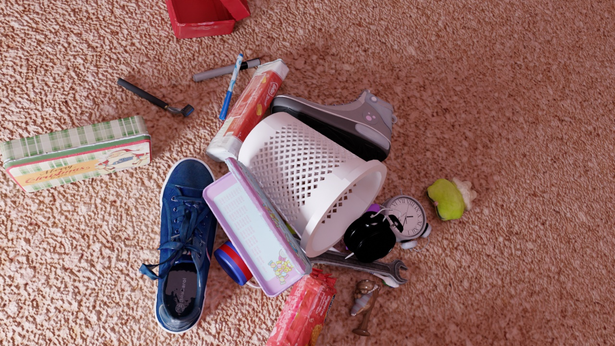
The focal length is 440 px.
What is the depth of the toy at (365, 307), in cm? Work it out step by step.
Edge pixels: (369, 279), (357, 334)
Real size across the line of sight ≈ 10.3 cm
Size in pixels = √((369 - 357)² + (334 - 279)²) = 56 px
Distance from the camera = focal length · real size / size in pixels = 440 · 10.3 / 56 = 80.9 cm
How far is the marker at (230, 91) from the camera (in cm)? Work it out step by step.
Edge pixels: (242, 53), (221, 120)
Real size across the line of sight ≈ 13.7 cm
Size in pixels = √((242 - 221)² + (120 - 53)²) = 70 px
Distance from the camera = focal length · real size / size in pixels = 440 · 13.7 / 70 = 86.1 cm
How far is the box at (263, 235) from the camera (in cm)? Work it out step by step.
Edge pixels: (225, 159), (302, 276)
Real size across the line of sight ≈ 21.5 cm
Size in pixels = √((302 - 225)² + (276 - 159)²) = 140 px
Distance from the camera = focal length · real size / size in pixels = 440 · 21.5 / 140 = 67.6 cm
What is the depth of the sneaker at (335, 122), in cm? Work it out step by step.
Edge pixels: (274, 97), (388, 155)
Real size across the line of sight ≈ 26.0 cm
Size in pixels = √((388 - 274)² + (155 - 97)²) = 128 px
Distance from the camera = focal length · real size / size in pixels = 440 · 26.0 / 128 = 89.4 cm
